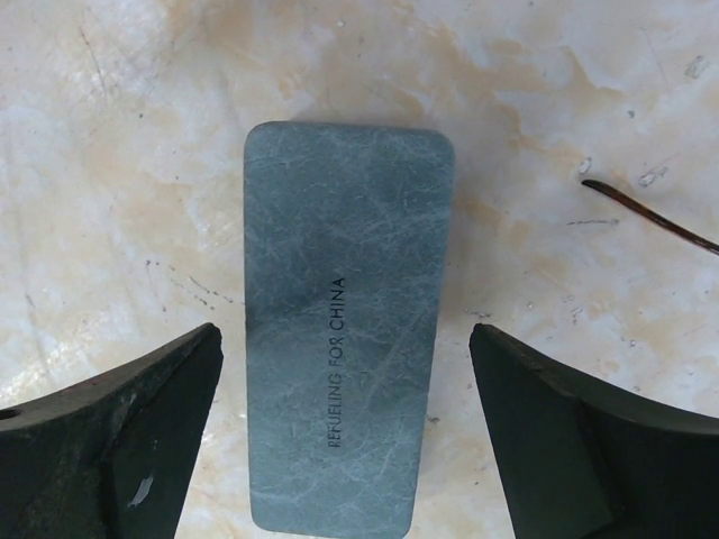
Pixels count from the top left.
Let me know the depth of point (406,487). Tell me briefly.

From the lens, point (406,487) is about 6.6 inches away.

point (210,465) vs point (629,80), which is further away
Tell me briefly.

From the camera's viewpoint, the farther of point (210,465) and point (629,80) is point (210,465).

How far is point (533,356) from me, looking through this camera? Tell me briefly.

From where the picture was taken, point (533,356) is about 4.4 inches away.

